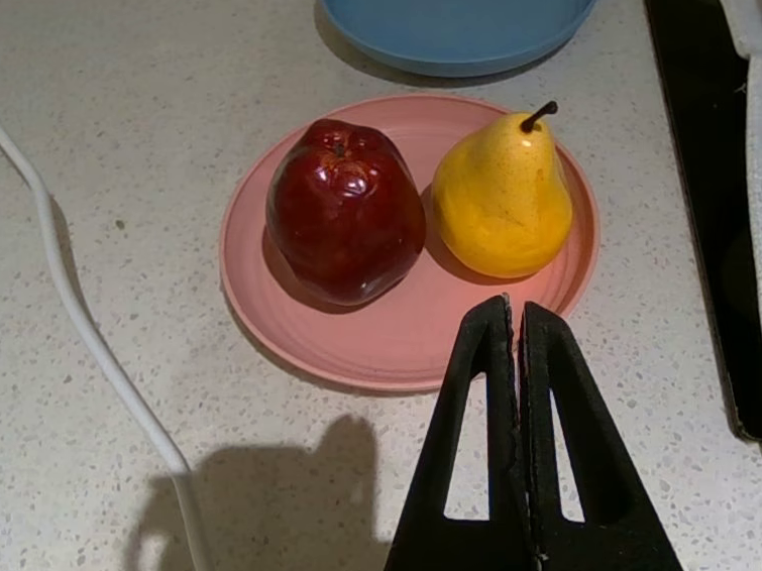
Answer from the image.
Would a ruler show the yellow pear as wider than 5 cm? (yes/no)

yes

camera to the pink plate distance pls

32.9 cm

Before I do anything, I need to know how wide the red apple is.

6.9 cm

